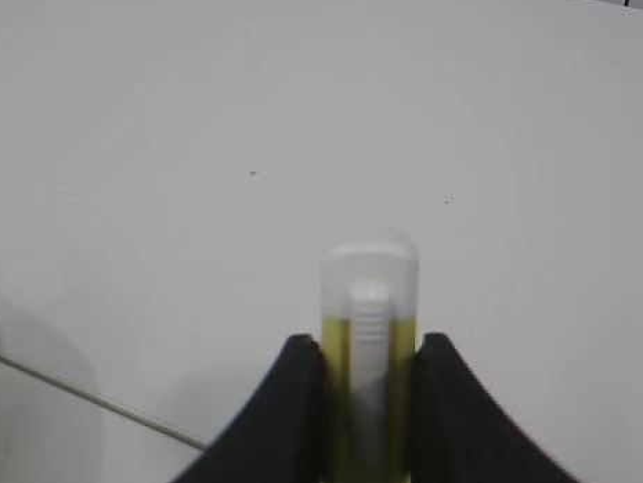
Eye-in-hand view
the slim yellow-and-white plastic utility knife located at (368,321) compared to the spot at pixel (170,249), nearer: The slim yellow-and-white plastic utility knife located at (368,321)
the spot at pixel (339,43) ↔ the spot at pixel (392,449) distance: 0.477 m
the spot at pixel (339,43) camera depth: 0.550 m
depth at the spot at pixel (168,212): 0.382 m
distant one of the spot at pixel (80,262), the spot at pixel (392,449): The spot at pixel (80,262)
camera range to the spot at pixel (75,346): 0.310 m
